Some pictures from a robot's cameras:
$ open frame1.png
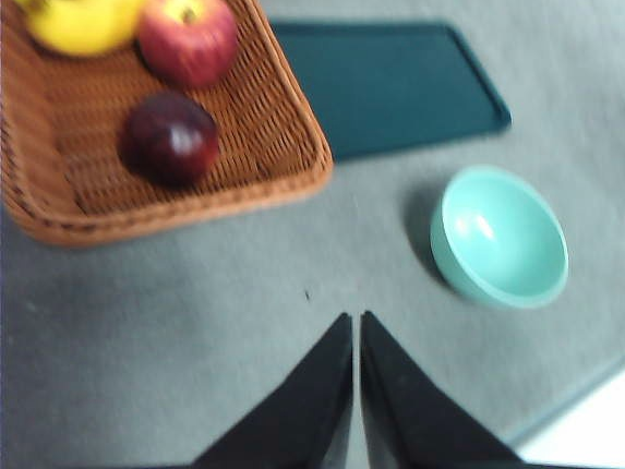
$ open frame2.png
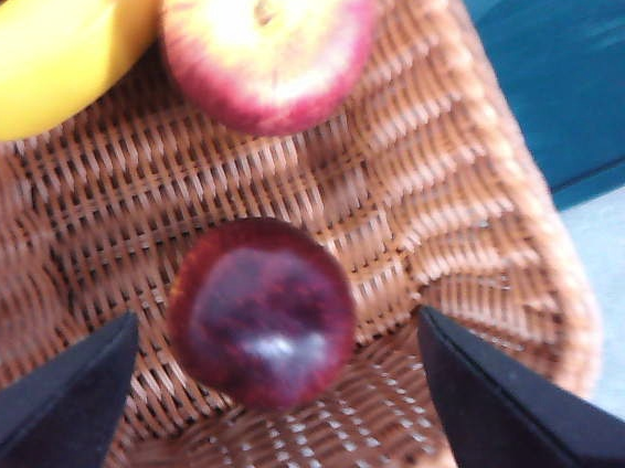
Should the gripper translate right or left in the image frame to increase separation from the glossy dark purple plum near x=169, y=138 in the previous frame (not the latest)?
right
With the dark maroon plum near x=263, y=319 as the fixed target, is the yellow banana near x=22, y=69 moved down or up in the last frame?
down
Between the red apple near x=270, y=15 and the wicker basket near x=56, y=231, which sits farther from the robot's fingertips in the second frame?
the wicker basket
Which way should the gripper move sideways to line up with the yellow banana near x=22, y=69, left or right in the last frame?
left
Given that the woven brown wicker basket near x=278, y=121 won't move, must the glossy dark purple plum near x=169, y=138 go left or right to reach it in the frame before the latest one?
right
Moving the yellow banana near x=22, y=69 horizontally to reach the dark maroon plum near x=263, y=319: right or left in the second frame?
right
